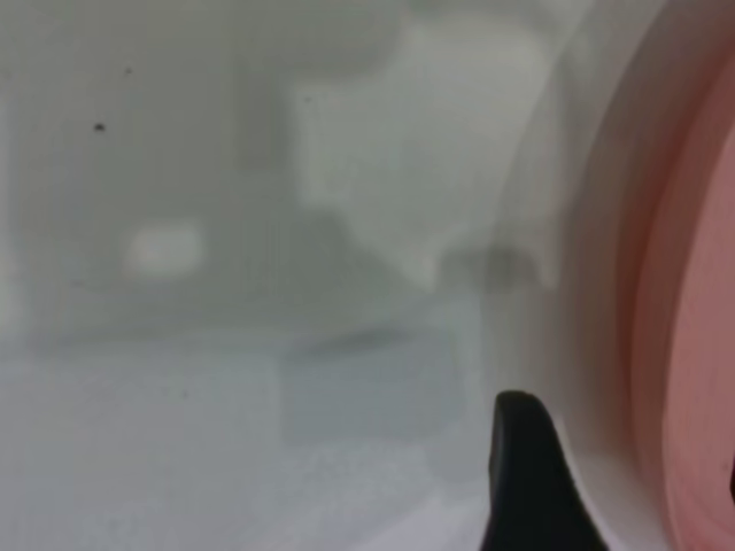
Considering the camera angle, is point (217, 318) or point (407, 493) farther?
point (407, 493)

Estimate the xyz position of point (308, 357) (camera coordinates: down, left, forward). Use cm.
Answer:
(1.4, 1.3, 13.3)

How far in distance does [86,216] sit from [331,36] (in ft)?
0.164

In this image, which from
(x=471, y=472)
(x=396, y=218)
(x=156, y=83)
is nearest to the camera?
(x=156, y=83)

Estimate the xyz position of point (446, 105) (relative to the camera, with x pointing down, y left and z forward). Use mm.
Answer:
(-33, -13, 131)

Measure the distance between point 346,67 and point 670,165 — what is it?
7.6cm

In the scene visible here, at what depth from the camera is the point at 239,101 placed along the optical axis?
117 mm

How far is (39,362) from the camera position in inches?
4.52

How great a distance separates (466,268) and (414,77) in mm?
39

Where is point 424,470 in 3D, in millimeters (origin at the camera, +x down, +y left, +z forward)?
(39, -10, 149)

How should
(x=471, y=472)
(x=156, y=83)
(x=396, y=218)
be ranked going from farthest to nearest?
1. (x=471, y=472)
2. (x=396, y=218)
3. (x=156, y=83)

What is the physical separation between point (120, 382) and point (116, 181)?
3.4cm

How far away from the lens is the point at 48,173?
109 millimetres

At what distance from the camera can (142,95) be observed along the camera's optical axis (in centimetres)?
11.1

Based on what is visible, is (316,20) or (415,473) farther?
(415,473)

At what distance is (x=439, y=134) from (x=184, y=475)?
0.258 ft

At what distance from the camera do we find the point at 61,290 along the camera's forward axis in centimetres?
11.4

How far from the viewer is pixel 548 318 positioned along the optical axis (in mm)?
152

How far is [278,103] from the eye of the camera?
0.392 ft

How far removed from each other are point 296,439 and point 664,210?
9.1 cm

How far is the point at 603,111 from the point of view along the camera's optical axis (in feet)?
0.472

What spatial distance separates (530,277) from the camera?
14.7cm
